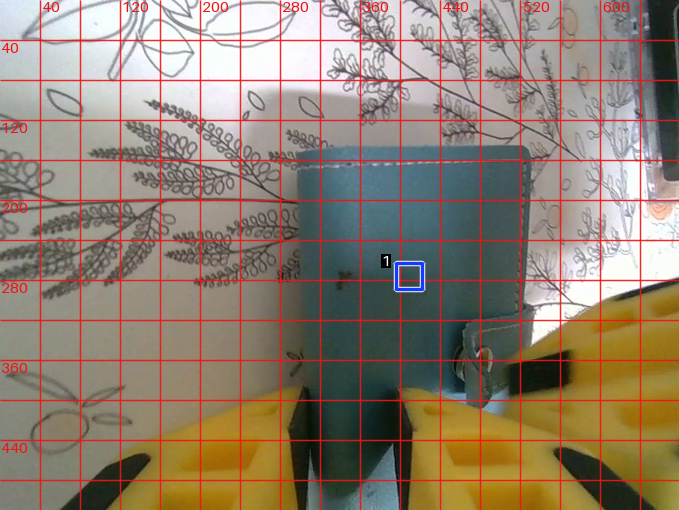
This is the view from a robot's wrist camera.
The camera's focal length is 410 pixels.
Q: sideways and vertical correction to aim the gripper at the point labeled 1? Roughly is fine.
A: right 12 mm and up 30 mm
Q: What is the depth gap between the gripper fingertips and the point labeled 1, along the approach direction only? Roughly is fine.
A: 7 mm
